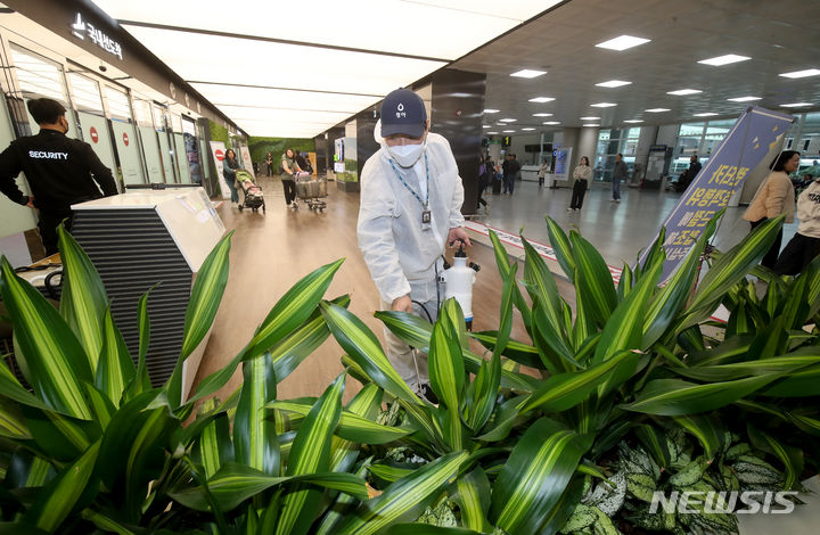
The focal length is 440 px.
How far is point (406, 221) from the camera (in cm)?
224.9
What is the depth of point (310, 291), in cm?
102.7
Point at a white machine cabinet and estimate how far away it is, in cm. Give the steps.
Location: (149, 261)
Endpoints: (140, 190), (183, 397)
Size in pixels = √((183 − 140)² + (397 − 190)²) = 211 px
Actual size ≈ 109.7 cm
Distance = focal length × actual size / size in pixels = 440 × 109.7 / 211 = 228.8 cm
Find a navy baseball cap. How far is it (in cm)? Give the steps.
Location: (403, 114)
Endpoints: (395, 90), (410, 137)
Size in pixels = √((410 − 395)² + (137 − 90)²) = 49 px
Actual size ≈ 22.4 cm
Distance = focal length × actual size / size in pixels = 440 × 22.4 / 49 = 201.1 cm
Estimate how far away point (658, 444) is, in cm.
104.6
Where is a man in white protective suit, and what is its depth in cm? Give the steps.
Location: (409, 221)
Endpoints: (407, 89), (411, 387)
Size in pixels = √((411 − 407)² + (387 − 89)²) = 298 px
Actual size ≈ 149.0 cm
Distance = focal length × actual size / size in pixels = 440 × 149.0 / 298 = 220.0 cm
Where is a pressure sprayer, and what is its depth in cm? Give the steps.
Location: (460, 282)
Endpoints: (459, 246), (467, 329)
Size in pixels = √((467 − 459)² + (329 − 246)²) = 83 px
Actual size ≈ 45.3 cm
Distance = focal length × actual size / size in pixels = 440 × 45.3 / 83 = 240.1 cm
